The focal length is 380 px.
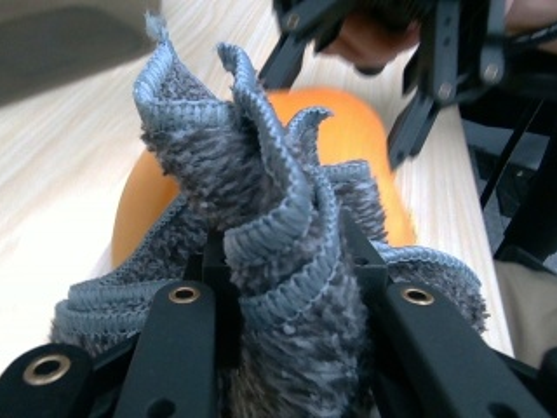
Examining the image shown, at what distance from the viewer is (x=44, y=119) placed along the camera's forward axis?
249 mm

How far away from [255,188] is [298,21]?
0.125 metres

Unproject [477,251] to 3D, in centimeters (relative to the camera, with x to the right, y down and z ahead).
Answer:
(12.2, 2.6, 24.4)

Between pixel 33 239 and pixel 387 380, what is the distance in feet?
0.624

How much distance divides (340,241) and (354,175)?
36mm

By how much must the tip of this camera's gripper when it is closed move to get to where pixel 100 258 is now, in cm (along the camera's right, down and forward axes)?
(-9.1, 1.8, 7.4)

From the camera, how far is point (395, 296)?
0.073 m

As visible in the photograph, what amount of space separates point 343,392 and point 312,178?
1.65 inches

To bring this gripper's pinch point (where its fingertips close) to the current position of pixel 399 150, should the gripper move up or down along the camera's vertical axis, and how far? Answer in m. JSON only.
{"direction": "up", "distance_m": 0.033}

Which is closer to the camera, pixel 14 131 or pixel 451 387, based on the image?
pixel 451 387

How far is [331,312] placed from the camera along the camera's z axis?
0.070m

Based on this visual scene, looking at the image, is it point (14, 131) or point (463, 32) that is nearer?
point (463, 32)

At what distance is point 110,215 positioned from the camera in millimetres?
207

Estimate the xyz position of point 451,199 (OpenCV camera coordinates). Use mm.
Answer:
(119, -7, 272)

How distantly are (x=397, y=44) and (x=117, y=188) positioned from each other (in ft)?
0.612

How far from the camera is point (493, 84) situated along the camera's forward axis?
0.171m

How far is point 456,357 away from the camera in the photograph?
0.192 feet

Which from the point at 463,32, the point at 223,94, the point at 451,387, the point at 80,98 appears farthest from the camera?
the point at 223,94

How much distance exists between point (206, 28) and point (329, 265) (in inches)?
14.72

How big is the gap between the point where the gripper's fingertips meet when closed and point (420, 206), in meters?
0.176

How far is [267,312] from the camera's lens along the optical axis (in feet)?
0.227

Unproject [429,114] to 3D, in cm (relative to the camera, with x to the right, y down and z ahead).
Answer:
(6.7, -4.3, 17.6)

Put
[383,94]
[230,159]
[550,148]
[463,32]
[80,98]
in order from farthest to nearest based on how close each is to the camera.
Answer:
[550,148] > [383,94] > [80,98] > [463,32] > [230,159]

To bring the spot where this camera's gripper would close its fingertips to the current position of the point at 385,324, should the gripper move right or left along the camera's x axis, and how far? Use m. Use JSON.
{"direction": "right", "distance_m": 0.021}

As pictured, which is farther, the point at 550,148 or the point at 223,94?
the point at 550,148

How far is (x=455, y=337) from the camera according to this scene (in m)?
0.063

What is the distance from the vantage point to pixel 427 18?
185mm
